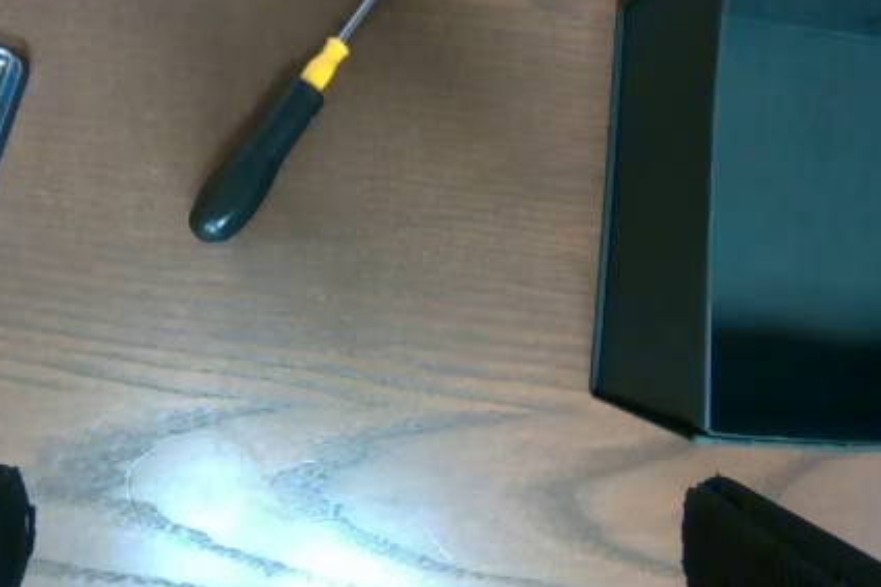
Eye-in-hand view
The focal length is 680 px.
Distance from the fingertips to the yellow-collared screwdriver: 19.1cm.
